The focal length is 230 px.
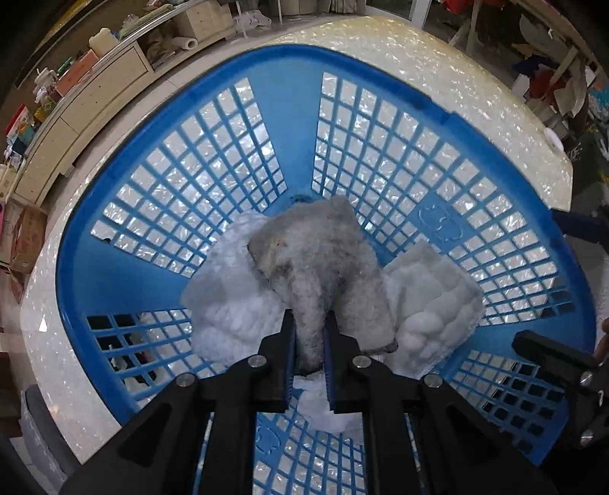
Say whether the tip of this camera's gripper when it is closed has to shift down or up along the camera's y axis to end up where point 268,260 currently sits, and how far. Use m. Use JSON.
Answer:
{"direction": "up", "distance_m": 0.032}

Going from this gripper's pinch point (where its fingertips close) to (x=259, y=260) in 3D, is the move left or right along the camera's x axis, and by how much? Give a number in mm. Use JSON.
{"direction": "left", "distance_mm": 26}

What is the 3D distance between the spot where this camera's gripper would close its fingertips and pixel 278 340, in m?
0.040

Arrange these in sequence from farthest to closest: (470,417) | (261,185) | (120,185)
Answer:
(261,185) → (120,185) → (470,417)

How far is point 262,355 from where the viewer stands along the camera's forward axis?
0.084 metres

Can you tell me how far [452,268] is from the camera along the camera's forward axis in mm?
133

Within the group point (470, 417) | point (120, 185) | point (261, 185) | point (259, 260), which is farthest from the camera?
point (261, 185)

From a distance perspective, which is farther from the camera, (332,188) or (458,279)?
(332,188)

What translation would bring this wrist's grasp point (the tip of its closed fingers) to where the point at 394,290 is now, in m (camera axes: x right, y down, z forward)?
(0.057, -0.012, 0.014)

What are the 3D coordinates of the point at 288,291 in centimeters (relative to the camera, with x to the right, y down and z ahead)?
(-0.9, 1.7, 11.2)

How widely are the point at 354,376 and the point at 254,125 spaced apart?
13.8 centimetres

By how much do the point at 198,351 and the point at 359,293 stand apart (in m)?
0.103

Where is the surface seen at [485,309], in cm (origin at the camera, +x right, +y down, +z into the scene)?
(13.0, 4.0, 13.1)

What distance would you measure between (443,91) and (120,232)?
42.0 centimetres

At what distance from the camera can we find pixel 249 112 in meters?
0.111

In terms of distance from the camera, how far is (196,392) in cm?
6.1

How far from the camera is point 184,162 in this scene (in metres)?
0.107

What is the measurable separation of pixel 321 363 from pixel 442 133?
117 millimetres

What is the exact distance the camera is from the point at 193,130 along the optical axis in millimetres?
98

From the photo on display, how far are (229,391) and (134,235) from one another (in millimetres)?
100

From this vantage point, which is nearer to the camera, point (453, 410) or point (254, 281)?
point (453, 410)

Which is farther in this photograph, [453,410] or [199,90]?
[199,90]

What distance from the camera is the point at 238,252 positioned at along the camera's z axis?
5.24 inches

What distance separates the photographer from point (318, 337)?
0.343 ft

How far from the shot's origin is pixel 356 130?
110 millimetres

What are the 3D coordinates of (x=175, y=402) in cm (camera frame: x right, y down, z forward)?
(-4.1, 4.6, 5.3)

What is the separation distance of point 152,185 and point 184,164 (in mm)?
21
